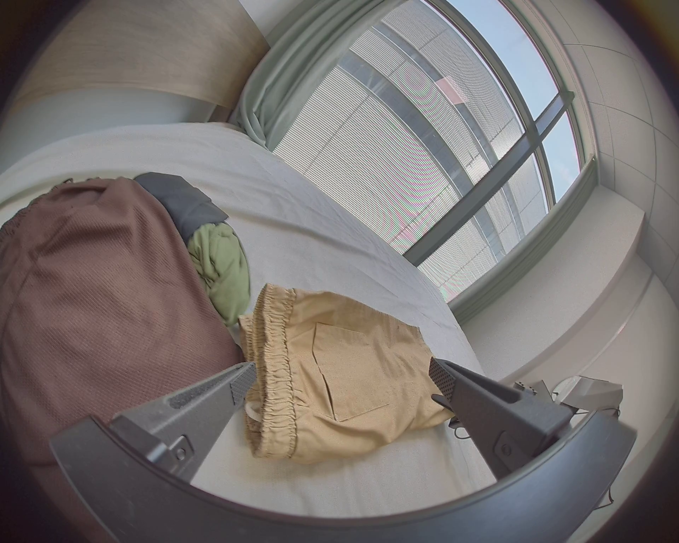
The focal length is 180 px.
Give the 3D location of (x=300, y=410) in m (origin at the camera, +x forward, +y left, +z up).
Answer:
(0.133, 0.034, -0.119)

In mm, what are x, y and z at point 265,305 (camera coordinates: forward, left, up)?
(162, 68, -31)

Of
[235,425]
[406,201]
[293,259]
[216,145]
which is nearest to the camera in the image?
[235,425]

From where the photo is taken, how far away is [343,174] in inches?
43.35

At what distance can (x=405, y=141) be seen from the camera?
97.9 centimetres

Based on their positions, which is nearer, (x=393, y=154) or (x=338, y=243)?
(x=338, y=243)

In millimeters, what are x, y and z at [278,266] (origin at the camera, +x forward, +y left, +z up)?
(313, 107, 11)

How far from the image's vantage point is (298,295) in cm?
18.0

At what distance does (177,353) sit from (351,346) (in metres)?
0.197

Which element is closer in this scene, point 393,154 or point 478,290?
point 393,154

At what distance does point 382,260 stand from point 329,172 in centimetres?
69.3

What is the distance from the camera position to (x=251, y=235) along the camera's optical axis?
315 mm

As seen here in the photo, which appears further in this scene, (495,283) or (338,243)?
(495,283)

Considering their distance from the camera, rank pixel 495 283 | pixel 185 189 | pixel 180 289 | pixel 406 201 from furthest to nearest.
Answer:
pixel 495 283
pixel 406 201
pixel 185 189
pixel 180 289

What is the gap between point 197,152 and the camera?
35.0 centimetres

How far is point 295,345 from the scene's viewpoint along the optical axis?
180 millimetres

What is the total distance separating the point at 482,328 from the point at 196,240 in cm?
232.3

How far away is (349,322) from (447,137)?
4.745 ft

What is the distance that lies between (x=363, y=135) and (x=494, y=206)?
3.919 ft

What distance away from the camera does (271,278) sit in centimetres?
28.4

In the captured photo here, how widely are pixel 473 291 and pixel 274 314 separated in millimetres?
1949

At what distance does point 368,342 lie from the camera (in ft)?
0.871

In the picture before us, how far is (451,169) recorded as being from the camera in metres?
1.113
